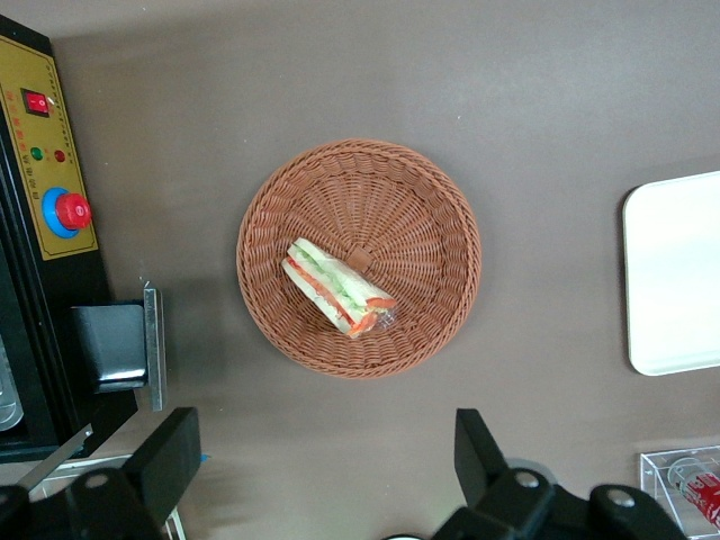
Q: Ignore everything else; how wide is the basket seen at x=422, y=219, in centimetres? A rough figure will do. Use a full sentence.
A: The real width of the basket seen at x=422, y=219 is roughly 29 centimetres.
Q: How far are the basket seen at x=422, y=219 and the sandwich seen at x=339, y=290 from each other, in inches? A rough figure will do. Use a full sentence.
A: A string stretched from the basket seen at x=422, y=219 to the sandwich seen at x=339, y=290 would measure 6 inches.
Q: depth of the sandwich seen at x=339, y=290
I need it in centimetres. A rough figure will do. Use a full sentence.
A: Looking through the camera, the sandwich seen at x=339, y=290 is about 48 centimetres away.
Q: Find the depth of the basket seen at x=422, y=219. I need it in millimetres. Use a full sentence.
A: From where the picture was taken, the basket seen at x=422, y=219 is about 549 millimetres away.
